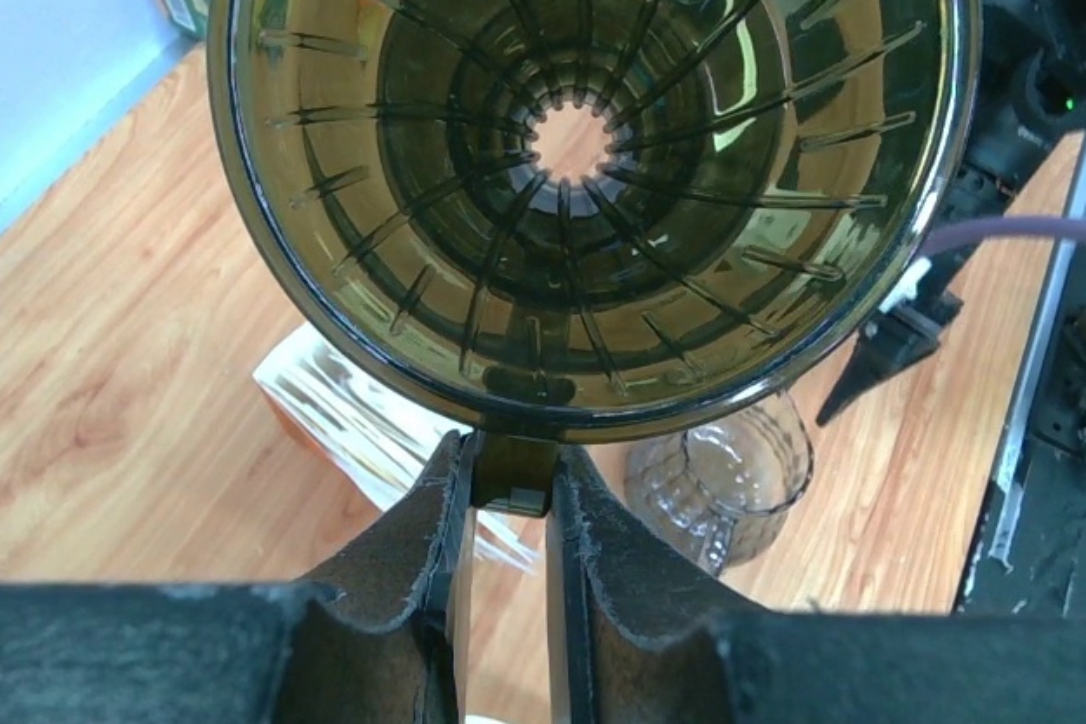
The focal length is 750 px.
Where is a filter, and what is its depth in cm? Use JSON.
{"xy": [584, 299], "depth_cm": 15.1}
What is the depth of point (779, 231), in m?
0.130
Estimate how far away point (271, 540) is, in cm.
47.1
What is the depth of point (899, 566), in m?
0.499
